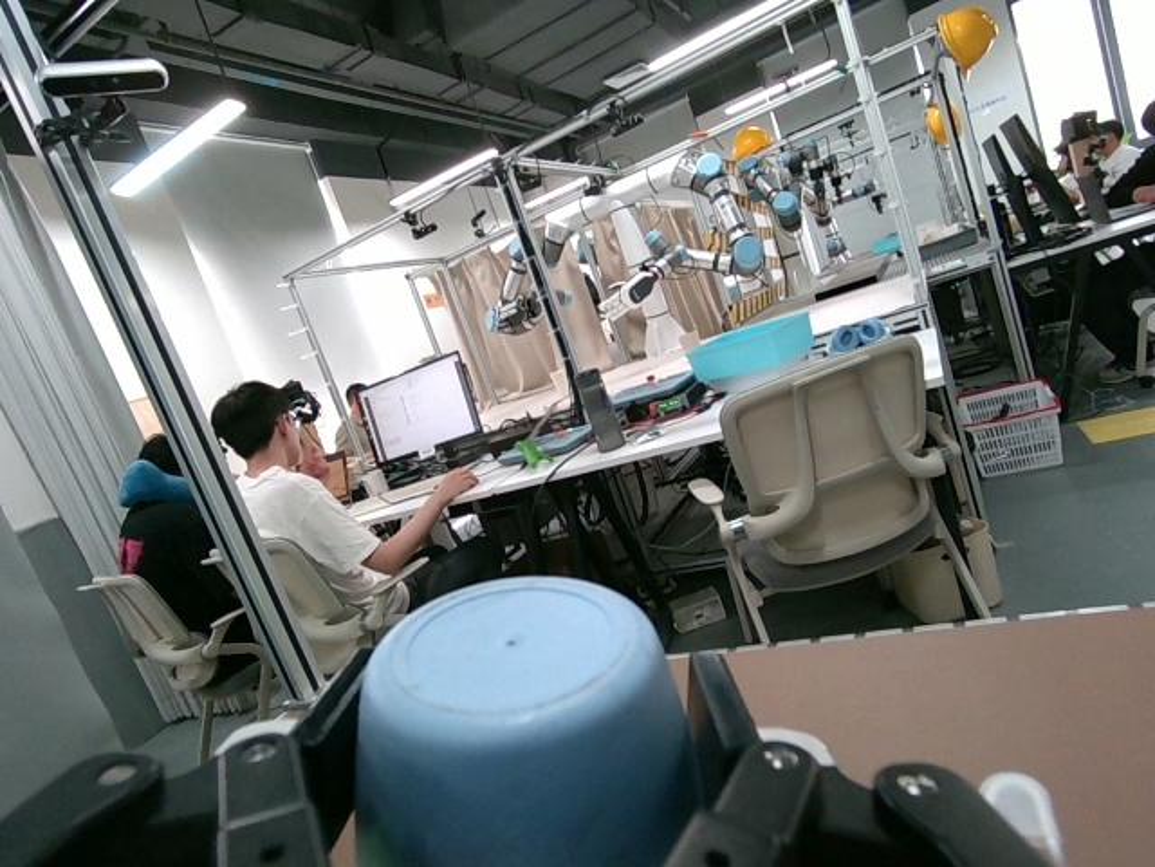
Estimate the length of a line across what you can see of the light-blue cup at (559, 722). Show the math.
Actual span ≈ 5.6 cm
Opposite edges: (360, 722), (686, 722)
Span in the image = 686 - 360 = 326 px
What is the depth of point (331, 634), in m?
1.826
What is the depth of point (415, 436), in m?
2.651
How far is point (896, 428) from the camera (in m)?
1.402
